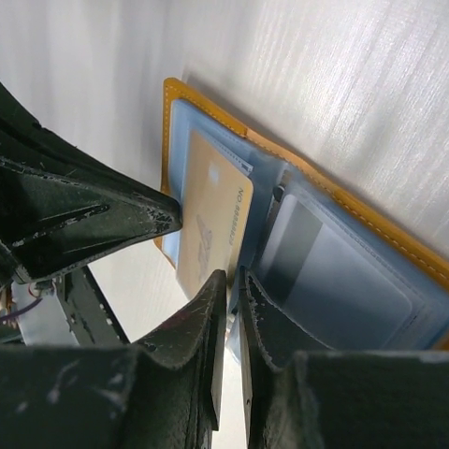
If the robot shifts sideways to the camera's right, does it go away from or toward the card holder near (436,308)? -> toward
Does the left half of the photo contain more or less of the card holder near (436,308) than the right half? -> less
